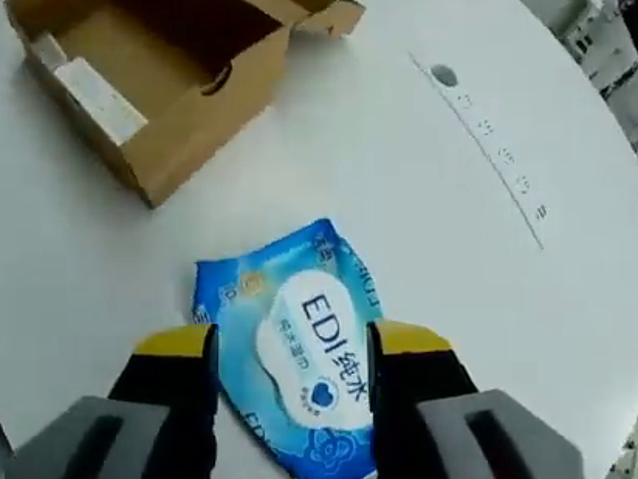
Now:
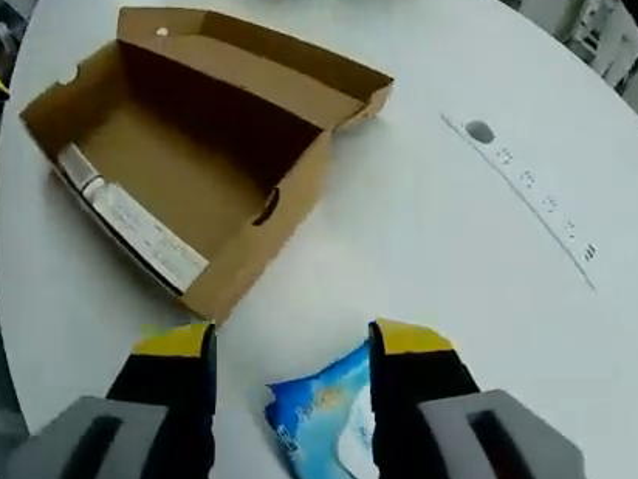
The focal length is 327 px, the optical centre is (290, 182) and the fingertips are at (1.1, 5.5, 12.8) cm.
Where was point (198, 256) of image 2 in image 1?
[142, 118]
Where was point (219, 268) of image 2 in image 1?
[159, 128]
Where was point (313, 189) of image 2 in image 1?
[268, 90]
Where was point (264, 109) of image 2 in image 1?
[233, 5]
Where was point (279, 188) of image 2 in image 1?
[232, 64]
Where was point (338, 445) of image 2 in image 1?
[257, 337]
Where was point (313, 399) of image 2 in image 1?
[237, 282]
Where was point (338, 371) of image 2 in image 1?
[264, 255]
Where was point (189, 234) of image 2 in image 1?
[140, 104]
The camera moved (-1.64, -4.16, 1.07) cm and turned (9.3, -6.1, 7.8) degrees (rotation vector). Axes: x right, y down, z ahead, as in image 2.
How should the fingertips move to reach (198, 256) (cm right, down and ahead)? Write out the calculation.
Same point in image 1: (142, 118)
Lens distortion: too large to triangulate
Depth by eye ≈ 20.4 cm
Right of the camera ≈ -6.0 cm
Down from the camera ≈ 4.8 cm
From the fingertips = (right, down, depth) - fingertips = (-6.0, 4.8, 20.4) - (1.1, 5.5, 12.8) = (-7.1, -0.7, 7.6) cm
Between the fingers? no
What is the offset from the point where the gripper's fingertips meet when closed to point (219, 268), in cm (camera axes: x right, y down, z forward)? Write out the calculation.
Same point in image 1: (159, 128)
Lens distortion: too large to triangulate
Depth by eye ≈ 18.1 cm
Right of the camera ≈ -4.1 cm
Down from the camera ≈ 5.0 cm
From the fingertips = (right, down, depth) - fingertips = (-4.1, 5.0, 18.1) - (1.1, 5.5, 12.8) = (-5.2, -0.5, 5.3) cm
Between the fingers? no
